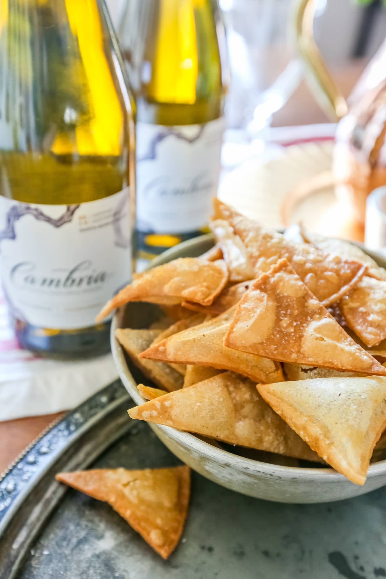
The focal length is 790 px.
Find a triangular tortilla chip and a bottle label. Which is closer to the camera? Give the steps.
Triangular tortilla chip: at (225, 415), depth ≈ 37.1 cm
Bottle label: at (177, 175), depth ≈ 56.1 cm
Comparison: 37.1 < 56.1
Closer: triangular tortilla chip
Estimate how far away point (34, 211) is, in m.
0.45
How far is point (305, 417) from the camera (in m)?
0.35
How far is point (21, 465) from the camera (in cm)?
42.6
